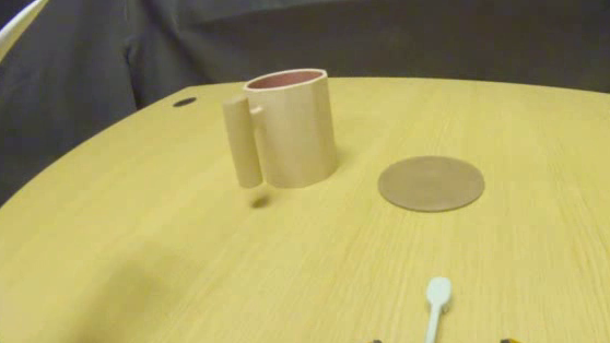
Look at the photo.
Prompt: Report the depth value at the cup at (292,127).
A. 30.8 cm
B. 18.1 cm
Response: A.

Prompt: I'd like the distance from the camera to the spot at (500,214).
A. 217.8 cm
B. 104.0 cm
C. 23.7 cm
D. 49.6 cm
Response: C.

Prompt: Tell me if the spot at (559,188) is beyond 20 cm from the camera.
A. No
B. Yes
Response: B.

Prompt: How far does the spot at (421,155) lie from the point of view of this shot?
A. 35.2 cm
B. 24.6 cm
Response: A.

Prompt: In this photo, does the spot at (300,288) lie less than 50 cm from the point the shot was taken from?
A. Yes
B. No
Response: A.

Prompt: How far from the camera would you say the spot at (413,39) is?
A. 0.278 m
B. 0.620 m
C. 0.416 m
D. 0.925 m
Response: B.

